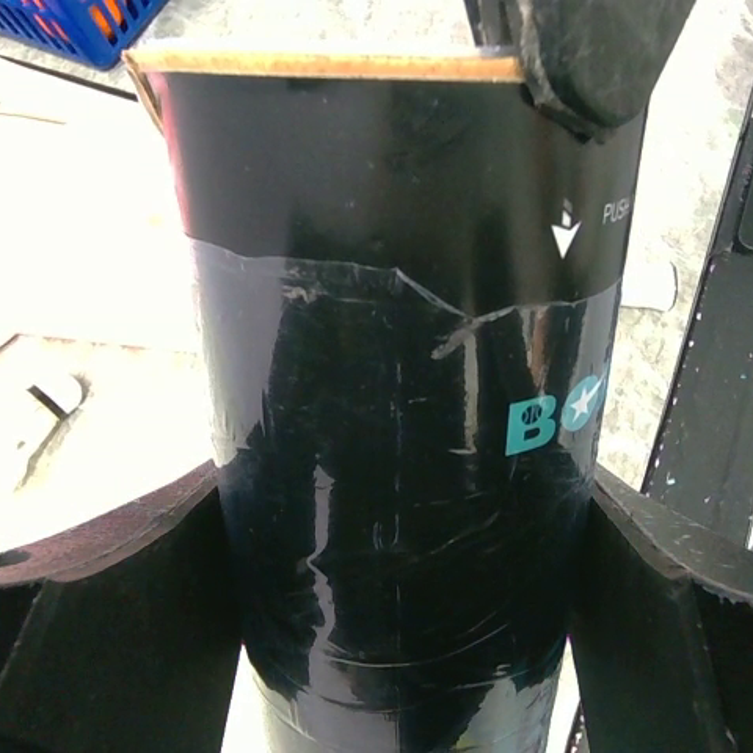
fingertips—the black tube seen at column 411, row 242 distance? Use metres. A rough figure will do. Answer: Roughly 0.09 meters
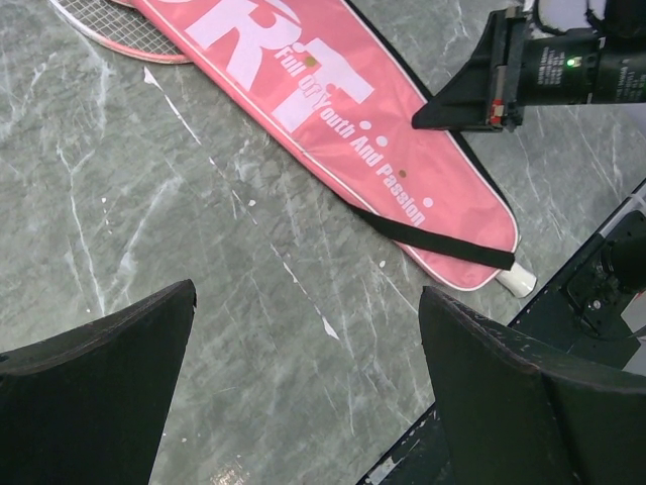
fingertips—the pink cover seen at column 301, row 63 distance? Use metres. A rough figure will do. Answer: Roughly 0.33 meters
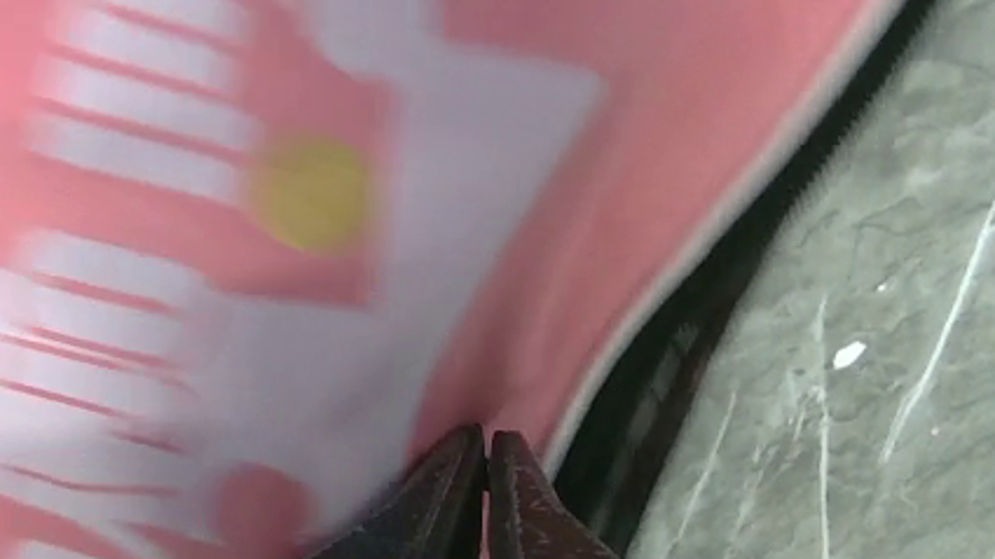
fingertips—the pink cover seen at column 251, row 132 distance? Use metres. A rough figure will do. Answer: Roughly 0.06 meters
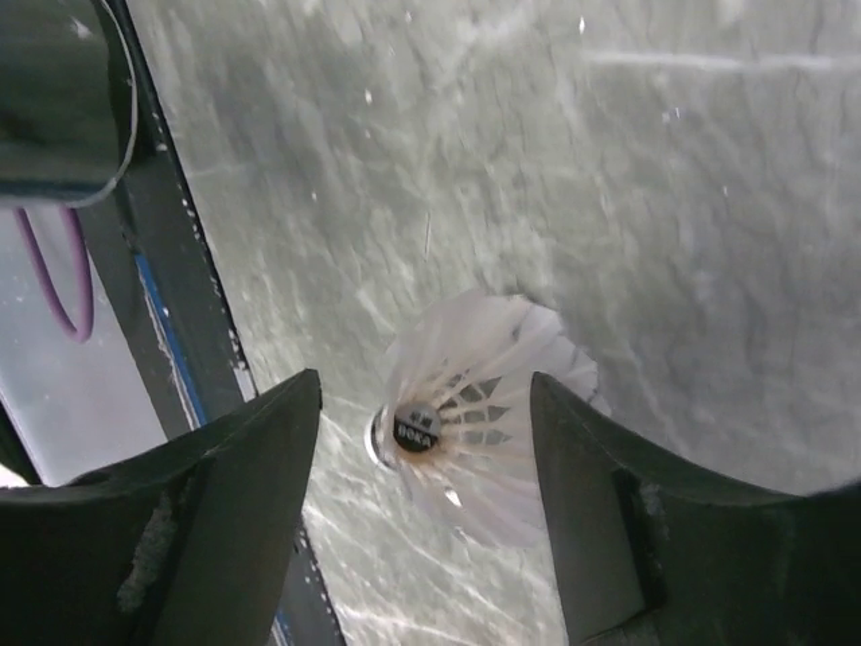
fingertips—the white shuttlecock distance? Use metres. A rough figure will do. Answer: Roughly 0.02 meters
